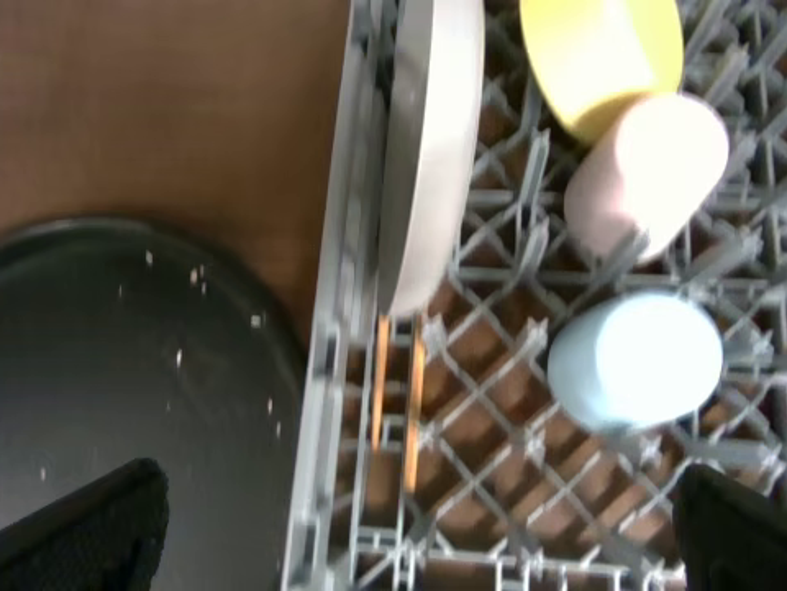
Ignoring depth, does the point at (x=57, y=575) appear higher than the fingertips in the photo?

No.

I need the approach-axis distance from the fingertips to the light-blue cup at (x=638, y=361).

136 mm.

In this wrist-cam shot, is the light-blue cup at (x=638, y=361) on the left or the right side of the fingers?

Right.

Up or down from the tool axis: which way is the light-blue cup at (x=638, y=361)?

Down.

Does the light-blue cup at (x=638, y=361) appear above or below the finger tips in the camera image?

Above.

